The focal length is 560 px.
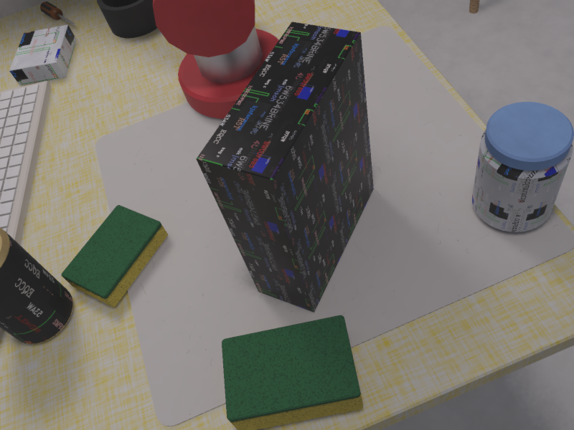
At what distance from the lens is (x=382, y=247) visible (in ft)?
1.79

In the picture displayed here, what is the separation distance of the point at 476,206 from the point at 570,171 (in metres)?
0.95

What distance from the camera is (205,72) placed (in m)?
0.67

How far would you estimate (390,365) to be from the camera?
0.48 meters

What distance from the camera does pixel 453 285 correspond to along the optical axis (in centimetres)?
51.0

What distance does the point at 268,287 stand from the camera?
518 mm

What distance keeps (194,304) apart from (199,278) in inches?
1.13

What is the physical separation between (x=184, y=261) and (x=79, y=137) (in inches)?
10.32

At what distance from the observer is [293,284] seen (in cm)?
48.7

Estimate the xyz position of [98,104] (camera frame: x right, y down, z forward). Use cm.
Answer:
(-25.4, -14.9, 75.3)

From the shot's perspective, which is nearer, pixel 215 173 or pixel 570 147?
pixel 215 173

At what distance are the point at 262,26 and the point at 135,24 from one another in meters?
0.19

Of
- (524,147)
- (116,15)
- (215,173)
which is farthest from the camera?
(116,15)

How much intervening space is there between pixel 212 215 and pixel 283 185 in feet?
0.80

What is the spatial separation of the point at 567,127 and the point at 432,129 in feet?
0.59

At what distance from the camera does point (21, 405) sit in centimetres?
51.9

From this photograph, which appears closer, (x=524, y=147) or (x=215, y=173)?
(x=215, y=173)

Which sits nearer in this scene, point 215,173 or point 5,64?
point 215,173

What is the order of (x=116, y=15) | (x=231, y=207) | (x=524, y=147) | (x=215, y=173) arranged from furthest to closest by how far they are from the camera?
(x=116, y=15) → (x=524, y=147) → (x=231, y=207) → (x=215, y=173)

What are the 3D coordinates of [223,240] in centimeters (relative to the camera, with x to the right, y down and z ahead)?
(-6.7, 2.7, 58.5)

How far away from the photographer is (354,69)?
439mm

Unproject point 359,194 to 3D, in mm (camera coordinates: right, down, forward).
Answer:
(70, -20, 545)

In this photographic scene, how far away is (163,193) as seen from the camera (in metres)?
0.64
